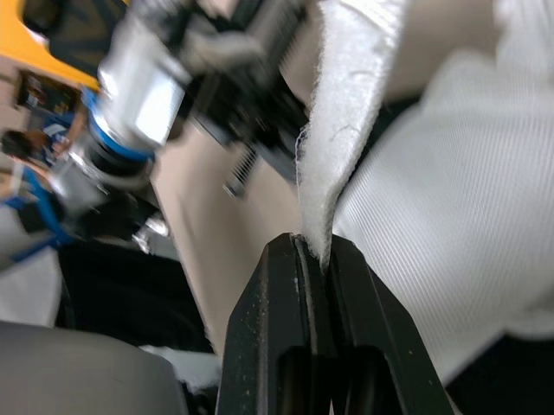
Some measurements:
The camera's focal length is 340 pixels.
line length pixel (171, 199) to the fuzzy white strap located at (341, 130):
0.378 m
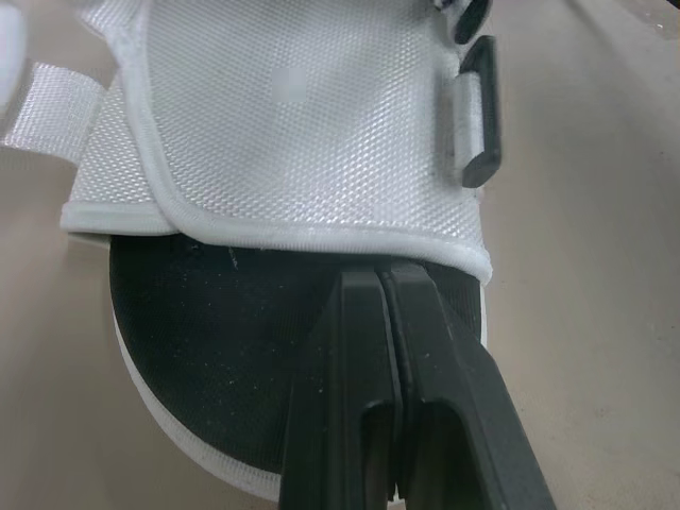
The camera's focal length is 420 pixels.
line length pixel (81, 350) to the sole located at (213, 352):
0.038 m
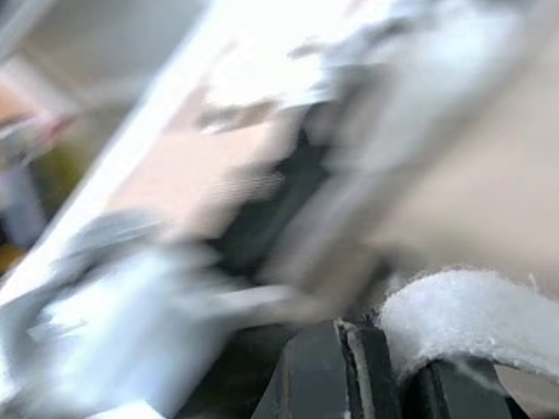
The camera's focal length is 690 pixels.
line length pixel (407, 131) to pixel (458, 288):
0.272 m
